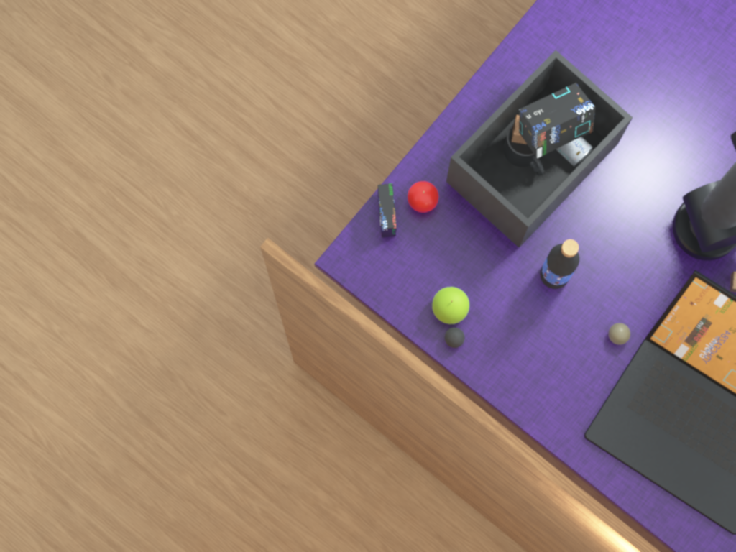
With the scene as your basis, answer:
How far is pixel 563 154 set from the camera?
9.797 ft

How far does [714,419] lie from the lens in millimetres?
2895

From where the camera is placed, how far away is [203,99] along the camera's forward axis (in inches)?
151.79

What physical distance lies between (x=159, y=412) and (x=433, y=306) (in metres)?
1.038

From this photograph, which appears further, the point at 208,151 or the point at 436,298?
the point at 208,151

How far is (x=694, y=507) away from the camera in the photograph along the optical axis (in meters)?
2.860

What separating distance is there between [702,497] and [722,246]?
19.24 inches

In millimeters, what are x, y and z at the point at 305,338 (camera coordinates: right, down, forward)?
(-132, 131, 3134)

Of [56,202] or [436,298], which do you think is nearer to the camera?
[436,298]

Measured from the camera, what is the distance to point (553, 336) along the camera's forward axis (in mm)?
2943

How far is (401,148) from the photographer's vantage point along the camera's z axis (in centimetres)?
382.8

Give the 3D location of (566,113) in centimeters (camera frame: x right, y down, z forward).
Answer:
(37.8, -31.0, 282.8)

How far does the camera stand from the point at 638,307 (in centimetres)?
295.6

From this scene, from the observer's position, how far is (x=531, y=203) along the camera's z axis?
2999 mm

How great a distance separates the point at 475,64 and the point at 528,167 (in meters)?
0.925

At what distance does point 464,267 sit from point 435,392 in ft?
1.700

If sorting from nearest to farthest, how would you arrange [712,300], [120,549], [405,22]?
[712,300]
[120,549]
[405,22]
